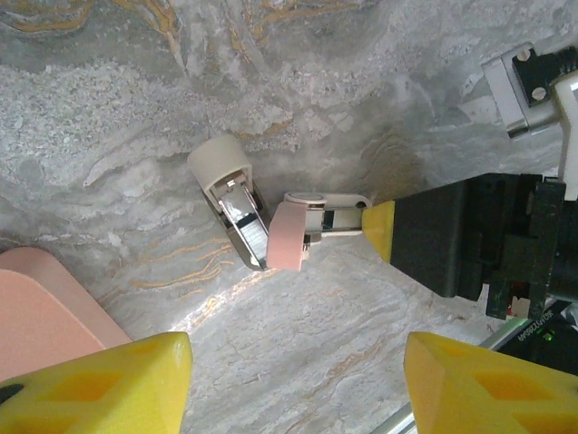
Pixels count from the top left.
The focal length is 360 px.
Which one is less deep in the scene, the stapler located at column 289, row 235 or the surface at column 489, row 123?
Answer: The stapler located at column 289, row 235
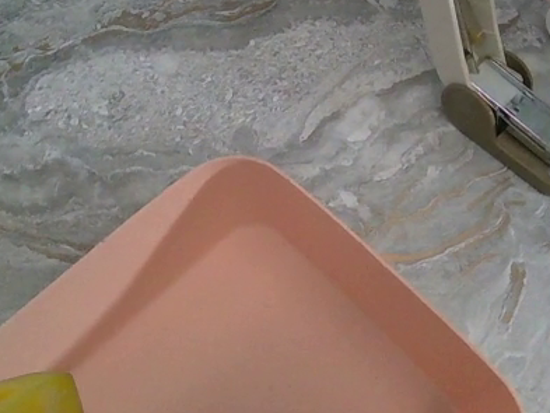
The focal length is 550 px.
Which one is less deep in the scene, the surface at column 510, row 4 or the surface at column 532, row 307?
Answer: The surface at column 532, row 307
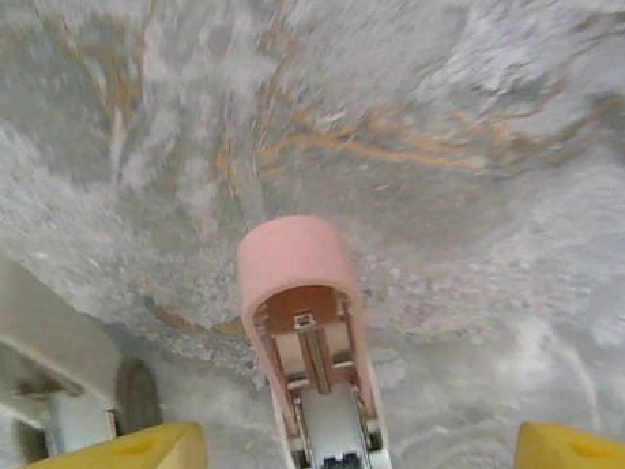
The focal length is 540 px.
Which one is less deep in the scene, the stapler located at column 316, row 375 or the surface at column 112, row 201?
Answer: The stapler located at column 316, row 375
